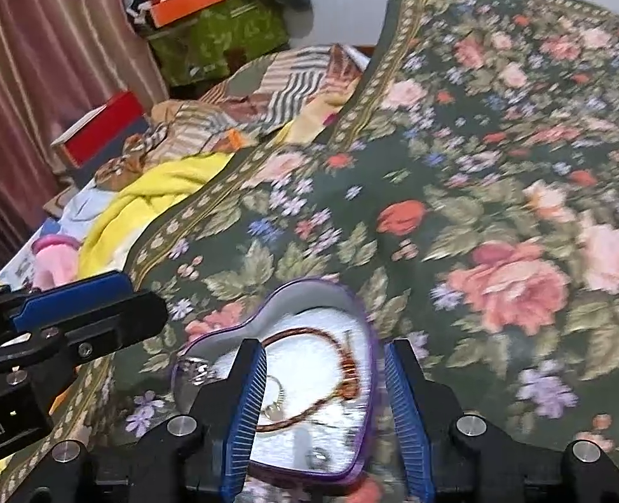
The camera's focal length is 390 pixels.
3D distance between pixel (309, 385) and pixel (543, 136)	34 cm
camera-nearest of pixel (249, 37) and pixel (177, 352)	Pixel (177, 352)
shallower of pixel (129, 133) and pixel (600, 347)	Pixel (600, 347)
pixel (543, 136) z distance from camera	34 cm
